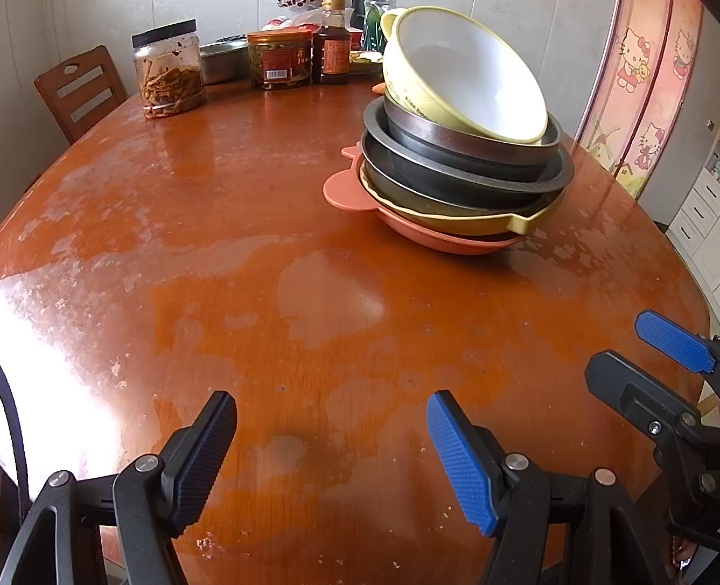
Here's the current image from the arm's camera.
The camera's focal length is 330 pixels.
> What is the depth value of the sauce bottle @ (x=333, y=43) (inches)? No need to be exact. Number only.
16
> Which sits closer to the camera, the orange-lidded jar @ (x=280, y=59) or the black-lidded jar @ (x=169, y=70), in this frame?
black-lidded jar
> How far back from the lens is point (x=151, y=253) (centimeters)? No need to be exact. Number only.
18
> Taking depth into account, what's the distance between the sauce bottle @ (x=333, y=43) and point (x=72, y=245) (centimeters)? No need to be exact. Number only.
44
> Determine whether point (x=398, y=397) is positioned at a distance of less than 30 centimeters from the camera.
Yes
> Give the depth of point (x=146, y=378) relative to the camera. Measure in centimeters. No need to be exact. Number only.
13
